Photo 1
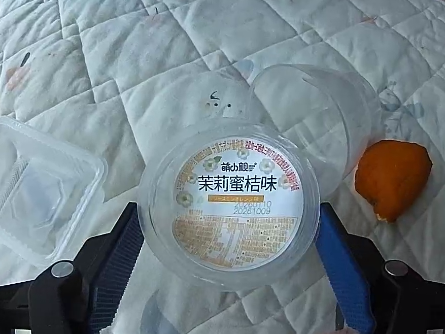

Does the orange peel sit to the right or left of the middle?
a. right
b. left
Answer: a
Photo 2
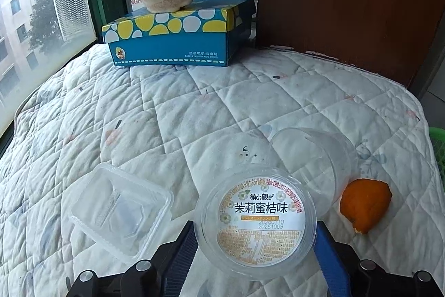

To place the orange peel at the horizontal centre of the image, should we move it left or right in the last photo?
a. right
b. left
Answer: b
